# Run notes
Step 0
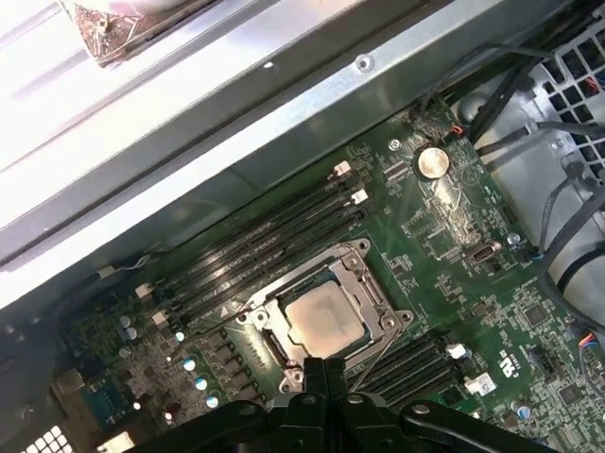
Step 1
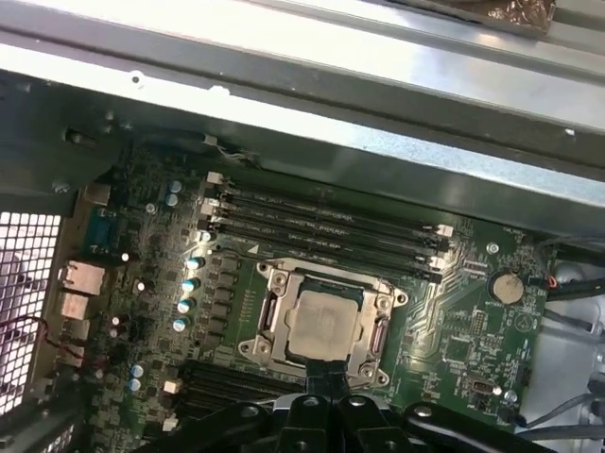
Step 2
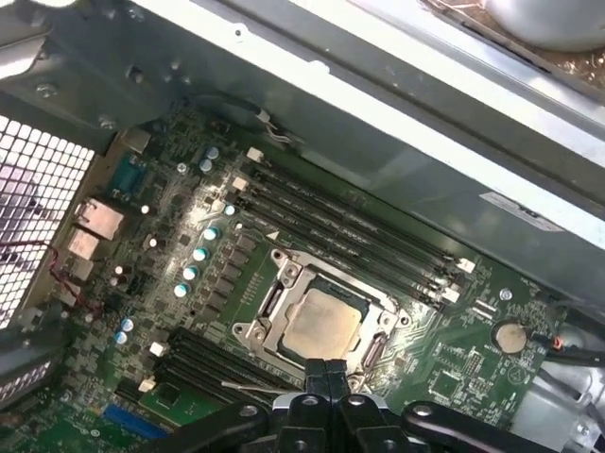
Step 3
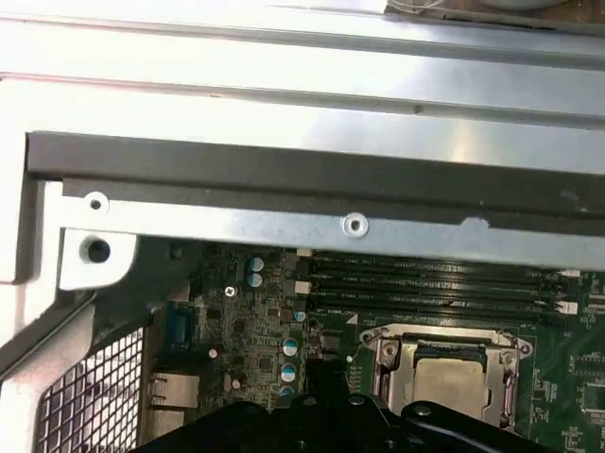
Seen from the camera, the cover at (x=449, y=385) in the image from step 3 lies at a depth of 21.2 centimeters.
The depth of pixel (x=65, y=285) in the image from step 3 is 7.4 centimeters.
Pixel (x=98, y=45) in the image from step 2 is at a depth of 13.1 centimeters.
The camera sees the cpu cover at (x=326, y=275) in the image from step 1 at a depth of 24.7 centimeters.
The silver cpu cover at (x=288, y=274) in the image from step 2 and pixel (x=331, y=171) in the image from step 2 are 7.2 centimeters apart.
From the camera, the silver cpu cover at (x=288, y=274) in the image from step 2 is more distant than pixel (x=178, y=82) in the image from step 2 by 4.6 centimeters.
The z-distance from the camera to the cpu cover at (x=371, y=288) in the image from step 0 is 24.4 centimeters.
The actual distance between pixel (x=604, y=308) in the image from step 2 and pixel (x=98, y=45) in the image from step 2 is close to 29.7 centimeters.
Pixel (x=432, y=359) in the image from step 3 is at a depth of 21.3 centimeters.
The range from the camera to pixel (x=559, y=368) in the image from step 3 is 22.0 centimeters.
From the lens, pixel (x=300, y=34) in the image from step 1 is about 27.1 centimeters away.
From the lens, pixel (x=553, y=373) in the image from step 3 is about 22.0 centimeters away.
